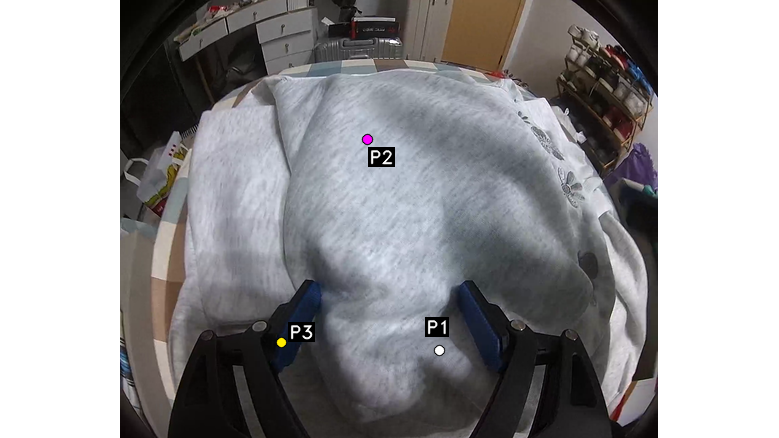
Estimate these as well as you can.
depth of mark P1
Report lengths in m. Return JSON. {"estimate_m": 0.091}
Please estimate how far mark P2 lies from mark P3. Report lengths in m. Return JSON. {"estimate_m": 0.122}
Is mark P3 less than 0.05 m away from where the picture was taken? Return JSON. {"estimate": false}
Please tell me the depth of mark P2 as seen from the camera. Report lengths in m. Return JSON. {"estimate_m": 0.124}
